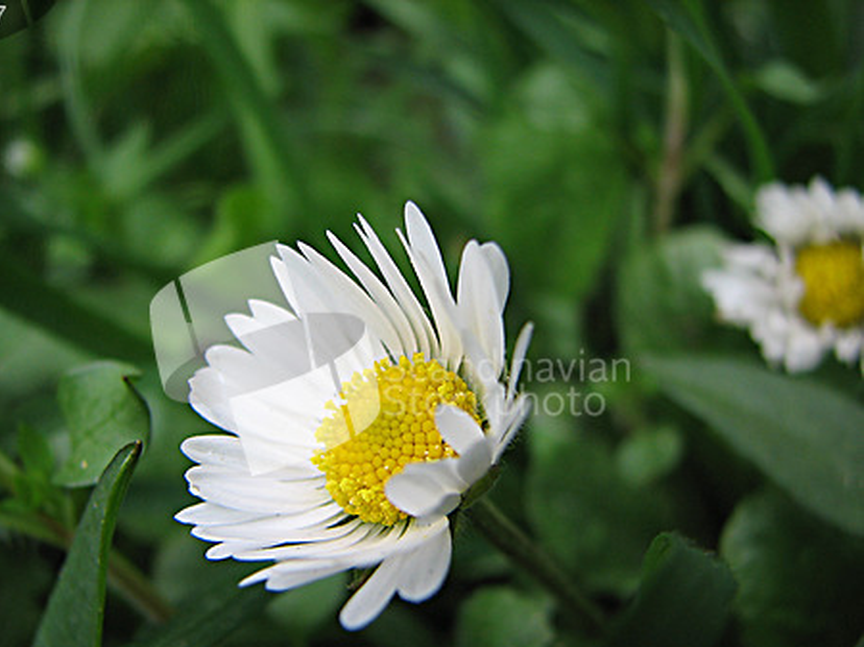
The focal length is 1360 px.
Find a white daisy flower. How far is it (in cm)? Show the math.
Location: (361, 427)
Endpoints: (246, 584), (469, 242)
Size in the image = sqrt((469 - 246)^2 + (584 - 242)^2) = 408 px
True size: about 2.0 cm
Depth = focal length * true size / size in the image = 1360 * 2.0 / 408 = 6.7 cm
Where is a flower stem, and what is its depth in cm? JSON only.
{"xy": [534, 561], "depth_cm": 6.8}
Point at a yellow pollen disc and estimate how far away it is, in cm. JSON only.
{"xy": [384, 431], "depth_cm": 6.6}
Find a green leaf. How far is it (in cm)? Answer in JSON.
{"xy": [81, 584], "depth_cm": 6.4}
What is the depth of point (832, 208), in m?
0.089
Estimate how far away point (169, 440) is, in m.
0.094
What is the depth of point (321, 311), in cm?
6.7
